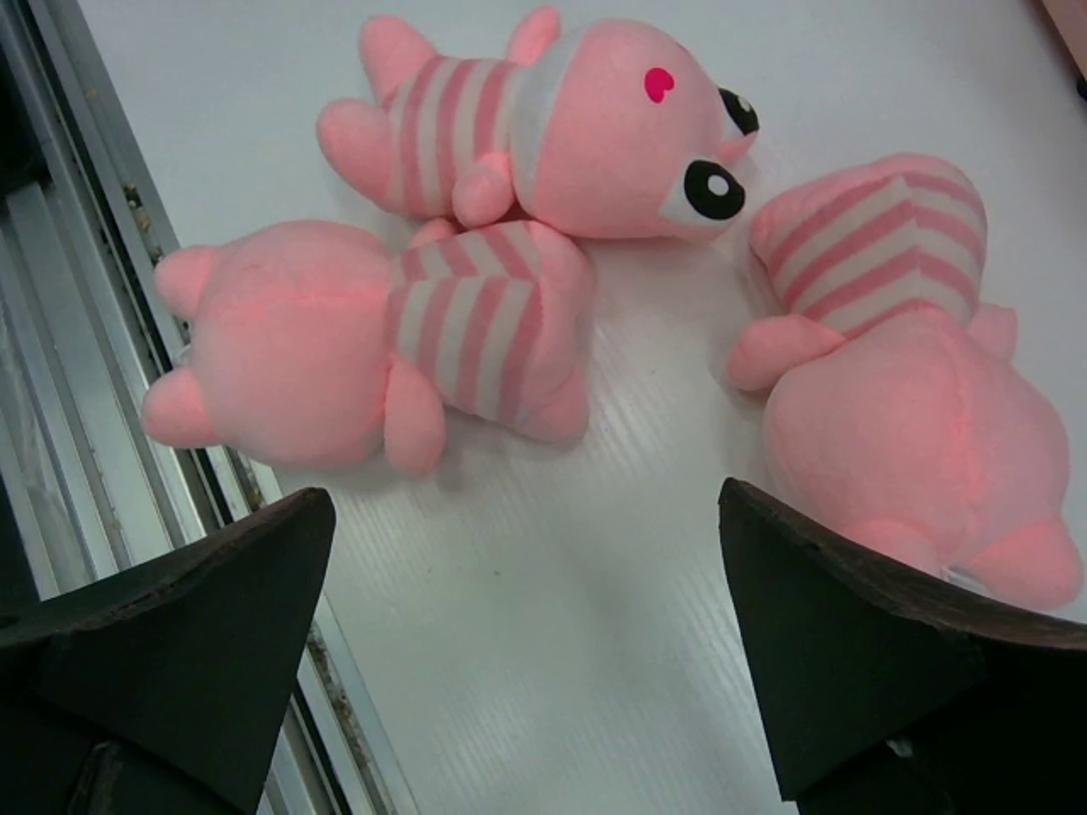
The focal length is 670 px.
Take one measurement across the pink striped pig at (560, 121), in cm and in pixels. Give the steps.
Real span ≈ 19.7 cm
Endpoints: (333, 102), (753, 138)
Apparent span = √((753 - 333)² + (138 - 102)²) = 422 px
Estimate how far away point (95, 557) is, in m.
0.333
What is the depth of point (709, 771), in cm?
28.4
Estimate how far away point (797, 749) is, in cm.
10.3
